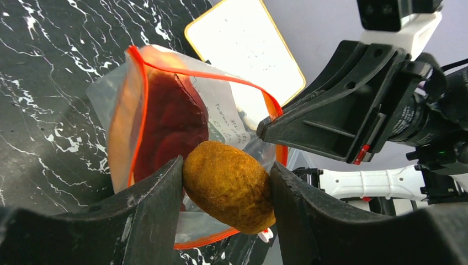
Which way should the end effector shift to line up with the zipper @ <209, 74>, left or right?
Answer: left
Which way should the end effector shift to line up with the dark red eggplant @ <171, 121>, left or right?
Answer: left
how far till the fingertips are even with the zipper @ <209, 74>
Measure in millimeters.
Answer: 64
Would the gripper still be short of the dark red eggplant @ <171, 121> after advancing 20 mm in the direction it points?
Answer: Yes.
